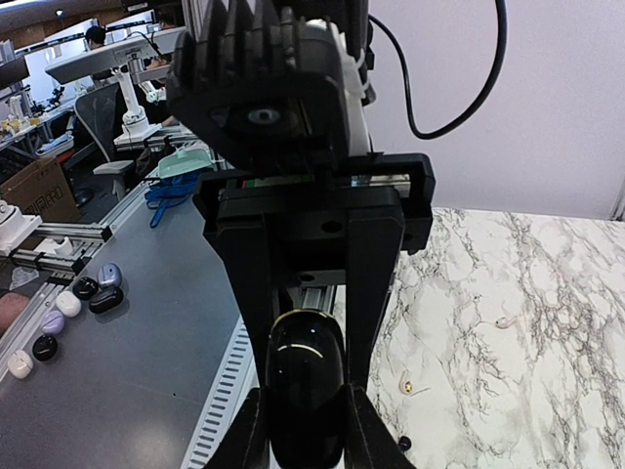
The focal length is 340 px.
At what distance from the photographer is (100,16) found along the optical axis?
3255mm

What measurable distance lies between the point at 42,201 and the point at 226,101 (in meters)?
2.762

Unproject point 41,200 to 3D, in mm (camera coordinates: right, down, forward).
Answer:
(-1977, -239, 1995)

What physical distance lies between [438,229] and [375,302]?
546 millimetres

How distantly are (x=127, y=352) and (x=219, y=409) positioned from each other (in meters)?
0.175

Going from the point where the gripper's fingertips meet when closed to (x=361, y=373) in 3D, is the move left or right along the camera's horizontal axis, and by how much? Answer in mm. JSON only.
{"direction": "right", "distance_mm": 19}

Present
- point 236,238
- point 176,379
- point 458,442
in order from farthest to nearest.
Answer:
1. point 176,379
2. point 458,442
3. point 236,238

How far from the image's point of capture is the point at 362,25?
0.137m

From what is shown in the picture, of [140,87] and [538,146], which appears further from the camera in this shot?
[140,87]

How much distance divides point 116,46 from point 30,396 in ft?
2.487

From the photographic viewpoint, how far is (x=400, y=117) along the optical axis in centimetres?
62.7

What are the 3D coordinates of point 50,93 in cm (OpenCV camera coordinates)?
(-266.8, -146.2, 262.9)

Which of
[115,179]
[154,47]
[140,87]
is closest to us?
[154,47]

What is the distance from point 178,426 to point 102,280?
1.017 ft

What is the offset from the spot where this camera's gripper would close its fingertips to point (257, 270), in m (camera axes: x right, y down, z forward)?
(-0.018, -0.038, 0.025)

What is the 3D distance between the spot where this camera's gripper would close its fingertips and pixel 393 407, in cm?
30.5

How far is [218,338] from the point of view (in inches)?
17.43

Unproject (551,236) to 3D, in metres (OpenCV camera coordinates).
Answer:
(0.497, 0.009, 0.552)

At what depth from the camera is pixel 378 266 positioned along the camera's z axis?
11.1 centimetres

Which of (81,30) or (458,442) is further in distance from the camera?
(81,30)

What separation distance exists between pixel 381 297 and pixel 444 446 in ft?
1.006

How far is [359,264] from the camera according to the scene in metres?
0.112

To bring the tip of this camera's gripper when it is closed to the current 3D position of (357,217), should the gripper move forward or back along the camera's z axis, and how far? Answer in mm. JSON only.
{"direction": "forward", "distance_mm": 21}

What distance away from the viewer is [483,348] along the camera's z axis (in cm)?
38.6

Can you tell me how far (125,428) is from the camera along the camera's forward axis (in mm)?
329

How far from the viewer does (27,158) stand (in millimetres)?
2225

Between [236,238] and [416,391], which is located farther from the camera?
[416,391]
